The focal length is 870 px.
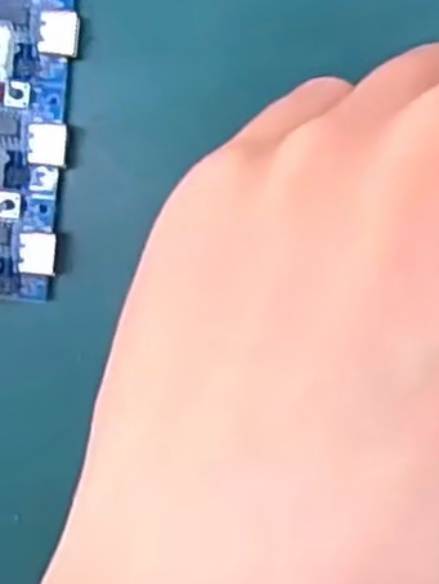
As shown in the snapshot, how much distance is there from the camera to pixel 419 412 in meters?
0.09

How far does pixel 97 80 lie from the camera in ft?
0.58

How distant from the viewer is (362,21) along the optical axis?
0.17m

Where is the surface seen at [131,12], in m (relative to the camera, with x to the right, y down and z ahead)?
(-0.018, -0.057, 0.174)

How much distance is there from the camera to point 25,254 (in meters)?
0.17

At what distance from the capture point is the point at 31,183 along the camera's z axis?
173mm

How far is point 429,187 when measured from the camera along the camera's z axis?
94 millimetres

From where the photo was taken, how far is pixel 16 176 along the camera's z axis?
17.1cm

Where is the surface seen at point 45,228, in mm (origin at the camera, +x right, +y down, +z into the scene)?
(-35, -13, 175)

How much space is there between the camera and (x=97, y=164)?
0.18m

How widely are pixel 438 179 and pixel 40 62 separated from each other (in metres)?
0.10

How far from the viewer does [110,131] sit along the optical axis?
0.580 feet

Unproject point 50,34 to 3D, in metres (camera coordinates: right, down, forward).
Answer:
(-0.033, -0.050, 0.167)
